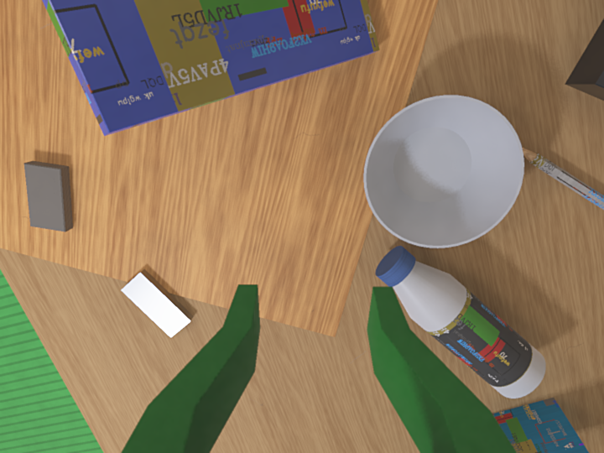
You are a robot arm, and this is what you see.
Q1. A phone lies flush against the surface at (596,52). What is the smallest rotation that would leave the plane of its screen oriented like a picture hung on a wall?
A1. 0 degrees

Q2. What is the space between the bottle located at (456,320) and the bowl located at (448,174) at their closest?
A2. 0.014 m

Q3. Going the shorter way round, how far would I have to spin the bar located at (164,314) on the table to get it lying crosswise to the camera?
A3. 48 degrees

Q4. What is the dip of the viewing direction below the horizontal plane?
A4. 70 degrees

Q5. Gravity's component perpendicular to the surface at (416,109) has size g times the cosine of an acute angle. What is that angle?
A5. 65 degrees

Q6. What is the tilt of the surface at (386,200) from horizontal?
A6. 58 degrees

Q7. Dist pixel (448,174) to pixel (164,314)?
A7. 0.268 m

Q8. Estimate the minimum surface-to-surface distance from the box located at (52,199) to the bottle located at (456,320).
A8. 0.262 m

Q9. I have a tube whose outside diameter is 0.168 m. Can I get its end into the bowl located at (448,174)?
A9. No

